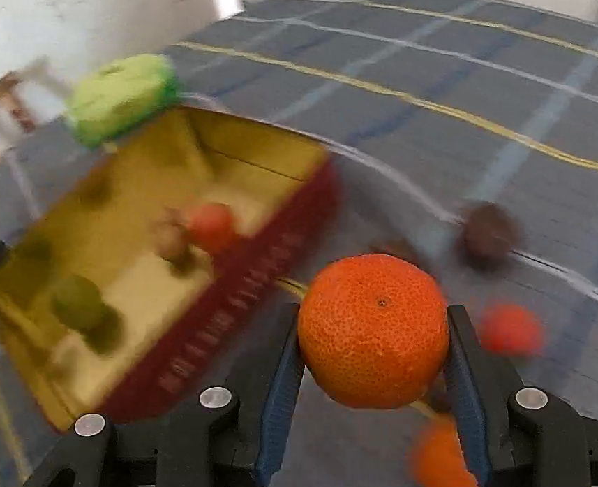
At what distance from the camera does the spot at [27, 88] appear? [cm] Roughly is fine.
92cm
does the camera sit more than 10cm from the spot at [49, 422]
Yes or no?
yes
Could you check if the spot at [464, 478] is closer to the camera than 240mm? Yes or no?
yes
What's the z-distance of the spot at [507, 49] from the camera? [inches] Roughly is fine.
16in
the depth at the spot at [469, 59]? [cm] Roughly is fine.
41cm
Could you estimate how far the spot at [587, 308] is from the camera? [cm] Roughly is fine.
20cm
